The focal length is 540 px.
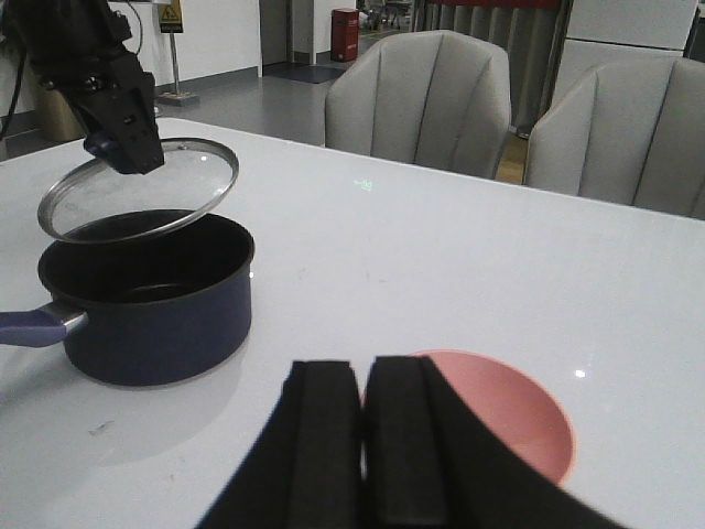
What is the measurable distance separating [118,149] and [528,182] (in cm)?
97.4

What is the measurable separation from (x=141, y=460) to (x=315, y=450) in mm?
347

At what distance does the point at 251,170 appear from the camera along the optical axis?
0.898m

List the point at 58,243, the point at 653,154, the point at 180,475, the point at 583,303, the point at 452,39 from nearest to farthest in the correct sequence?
the point at 180,475 < the point at 58,243 < the point at 583,303 < the point at 653,154 < the point at 452,39

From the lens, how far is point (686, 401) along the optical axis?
45.4cm

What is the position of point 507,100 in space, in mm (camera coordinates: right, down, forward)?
(359, -344, 1240)

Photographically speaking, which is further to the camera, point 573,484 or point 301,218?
point 301,218

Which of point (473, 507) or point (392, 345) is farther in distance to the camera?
point (392, 345)

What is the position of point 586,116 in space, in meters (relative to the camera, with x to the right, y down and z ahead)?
(0.513, -0.294, 1.183)

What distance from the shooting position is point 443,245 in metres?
0.688

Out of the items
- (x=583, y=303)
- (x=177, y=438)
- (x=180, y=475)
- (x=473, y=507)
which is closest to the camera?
(x=473, y=507)

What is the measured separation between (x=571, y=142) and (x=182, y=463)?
3.529 ft

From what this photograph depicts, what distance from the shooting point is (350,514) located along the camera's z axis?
0.069m

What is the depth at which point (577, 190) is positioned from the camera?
4.010 ft

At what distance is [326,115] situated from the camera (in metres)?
1.403

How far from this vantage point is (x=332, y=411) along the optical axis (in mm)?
90

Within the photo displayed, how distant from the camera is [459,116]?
133.2 cm

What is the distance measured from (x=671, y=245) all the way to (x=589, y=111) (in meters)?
0.562

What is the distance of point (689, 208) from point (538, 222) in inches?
22.75

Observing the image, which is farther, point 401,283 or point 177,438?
point 401,283

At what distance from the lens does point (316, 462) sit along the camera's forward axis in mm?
78

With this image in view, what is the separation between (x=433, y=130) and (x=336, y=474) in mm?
1376

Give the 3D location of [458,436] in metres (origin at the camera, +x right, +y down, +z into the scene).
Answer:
(0.016, 0.028, 0.082)
